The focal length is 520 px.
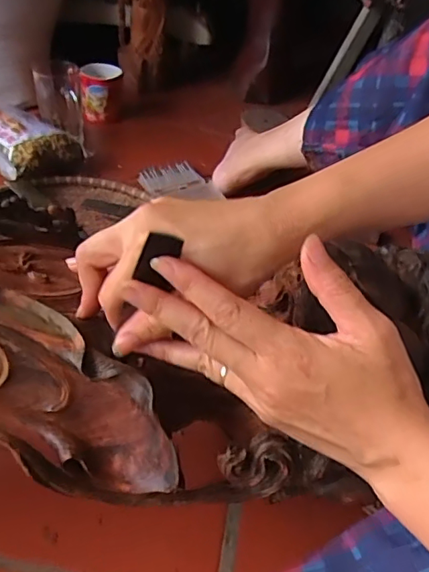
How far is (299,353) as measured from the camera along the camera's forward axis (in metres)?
0.262

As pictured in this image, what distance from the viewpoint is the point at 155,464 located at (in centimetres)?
32.3

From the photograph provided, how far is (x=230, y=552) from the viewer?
1.430 feet

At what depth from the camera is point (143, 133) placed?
96.4cm

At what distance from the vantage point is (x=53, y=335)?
31.3 cm

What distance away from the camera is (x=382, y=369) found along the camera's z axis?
258 mm

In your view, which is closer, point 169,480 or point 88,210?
point 169,480

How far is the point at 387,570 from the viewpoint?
0.923ft

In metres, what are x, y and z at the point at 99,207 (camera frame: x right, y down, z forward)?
(-0.173, -0.118, 0.774)

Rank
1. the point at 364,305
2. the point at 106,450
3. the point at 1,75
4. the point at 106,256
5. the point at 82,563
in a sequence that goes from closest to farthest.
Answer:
the point at 364,305
the point at 106,256
the point at 106,450
the point at 82,563
the point at 1,75

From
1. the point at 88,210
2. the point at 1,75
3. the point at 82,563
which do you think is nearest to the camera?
the point at 82,563

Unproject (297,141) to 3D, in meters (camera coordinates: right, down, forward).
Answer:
(0.116, -0.202, 0.718)

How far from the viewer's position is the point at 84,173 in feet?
2.701

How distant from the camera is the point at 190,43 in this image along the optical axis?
1.112m

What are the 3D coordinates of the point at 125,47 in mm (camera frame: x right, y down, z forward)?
(-186, -495, 1061)

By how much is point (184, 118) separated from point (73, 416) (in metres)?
0.806

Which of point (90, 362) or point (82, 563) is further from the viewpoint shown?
point (82, 563)

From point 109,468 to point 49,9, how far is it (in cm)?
98.0

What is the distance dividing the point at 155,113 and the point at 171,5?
21.4 centimetres

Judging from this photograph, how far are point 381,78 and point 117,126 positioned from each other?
1.714 ft

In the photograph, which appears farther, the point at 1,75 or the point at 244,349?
the point at 1,75

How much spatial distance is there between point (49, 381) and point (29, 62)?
3.066 ft

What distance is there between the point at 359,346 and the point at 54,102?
822 millimetres
